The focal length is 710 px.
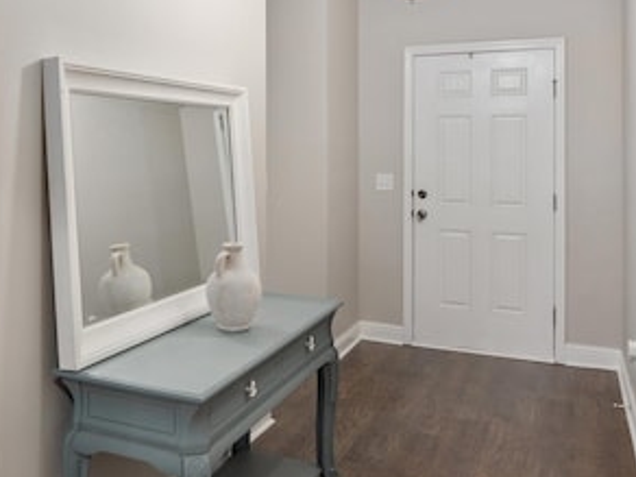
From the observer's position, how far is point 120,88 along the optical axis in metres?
2.20

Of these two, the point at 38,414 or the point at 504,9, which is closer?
the point at 38,414

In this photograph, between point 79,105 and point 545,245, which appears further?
point 545,245

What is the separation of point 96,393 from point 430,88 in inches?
133

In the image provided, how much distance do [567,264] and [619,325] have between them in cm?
46

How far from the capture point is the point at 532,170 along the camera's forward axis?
462 centimetres

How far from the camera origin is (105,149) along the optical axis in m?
2.15

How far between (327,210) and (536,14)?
1.80m

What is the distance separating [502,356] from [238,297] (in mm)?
2855

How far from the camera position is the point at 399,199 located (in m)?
4.90

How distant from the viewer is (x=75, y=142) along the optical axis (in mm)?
2012

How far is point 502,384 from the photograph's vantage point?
4261 millimetres

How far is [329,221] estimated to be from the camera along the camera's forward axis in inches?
173

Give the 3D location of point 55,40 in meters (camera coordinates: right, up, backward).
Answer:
(-0.77, 0.58, -1.98)

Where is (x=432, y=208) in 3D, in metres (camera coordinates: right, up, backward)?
(0.75, 0.22, -4.84)

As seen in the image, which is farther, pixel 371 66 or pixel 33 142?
pixel 371 66

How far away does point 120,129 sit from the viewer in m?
2.23

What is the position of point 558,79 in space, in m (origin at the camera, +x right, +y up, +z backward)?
(1.48, 1.00, -4.49)

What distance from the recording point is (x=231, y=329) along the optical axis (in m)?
2.43

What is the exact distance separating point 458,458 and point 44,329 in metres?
1.99

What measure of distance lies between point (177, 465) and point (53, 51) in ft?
3.97
